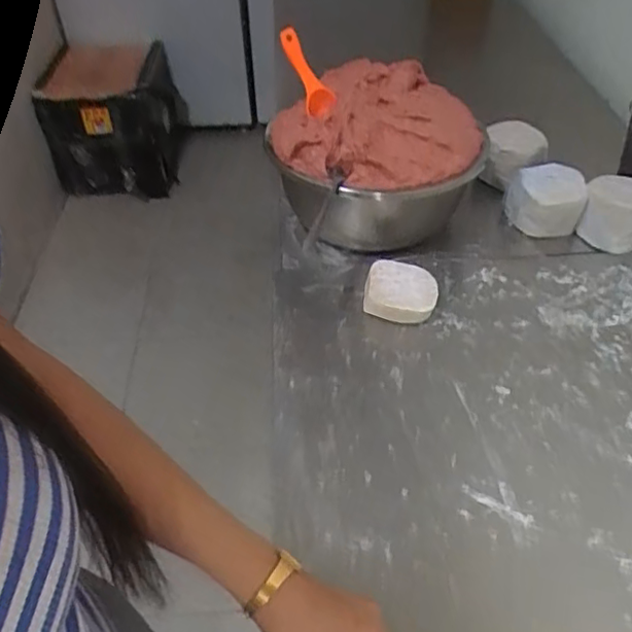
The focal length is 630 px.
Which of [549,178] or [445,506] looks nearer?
[445,506]

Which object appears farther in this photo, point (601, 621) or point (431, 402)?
point (431, 402)

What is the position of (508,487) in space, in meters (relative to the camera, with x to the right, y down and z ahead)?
(0.182, 0.162, 0.597)

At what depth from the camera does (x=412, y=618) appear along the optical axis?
1.675ft

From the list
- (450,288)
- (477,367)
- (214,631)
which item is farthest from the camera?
(214,631)

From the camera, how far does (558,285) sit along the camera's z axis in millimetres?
807

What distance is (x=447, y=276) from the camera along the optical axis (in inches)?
31.26

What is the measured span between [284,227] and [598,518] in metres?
0.563

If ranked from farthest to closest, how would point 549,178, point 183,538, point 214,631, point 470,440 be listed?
point 214,631, point 549,178, point 470,440, point 183,538

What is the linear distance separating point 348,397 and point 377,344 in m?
0.092

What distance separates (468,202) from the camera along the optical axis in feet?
3.226

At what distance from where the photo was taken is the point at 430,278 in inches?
30.40

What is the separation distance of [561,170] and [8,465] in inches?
31.56

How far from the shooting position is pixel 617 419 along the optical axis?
649mm

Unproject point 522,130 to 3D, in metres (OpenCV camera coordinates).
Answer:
(0.303, -0.273, 0.930)

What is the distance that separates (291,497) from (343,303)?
0.285m

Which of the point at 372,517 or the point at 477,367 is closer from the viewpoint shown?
the point at 372,517

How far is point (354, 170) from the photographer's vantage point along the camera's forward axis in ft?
2.513

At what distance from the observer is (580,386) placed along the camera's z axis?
686 millimetres

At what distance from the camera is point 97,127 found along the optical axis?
7.608 feet

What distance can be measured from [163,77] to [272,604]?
8.531ft

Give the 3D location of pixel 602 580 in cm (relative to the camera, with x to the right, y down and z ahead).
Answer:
(24.1, 22.2, 53.2)

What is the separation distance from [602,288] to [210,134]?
2.176 metres
